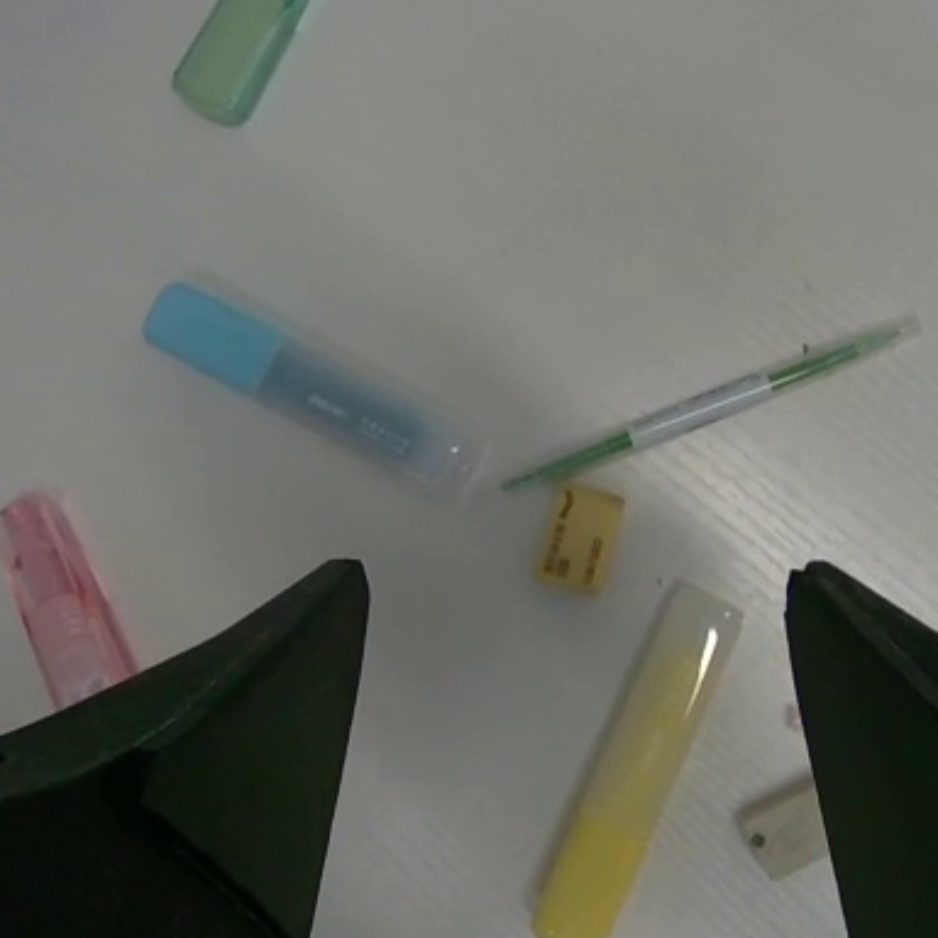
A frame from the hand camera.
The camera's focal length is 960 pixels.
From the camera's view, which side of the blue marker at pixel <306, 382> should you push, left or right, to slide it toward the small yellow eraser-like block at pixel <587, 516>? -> left
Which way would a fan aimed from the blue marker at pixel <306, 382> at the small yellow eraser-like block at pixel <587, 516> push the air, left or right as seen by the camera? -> right
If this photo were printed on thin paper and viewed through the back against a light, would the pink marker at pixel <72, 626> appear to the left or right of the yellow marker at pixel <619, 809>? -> right
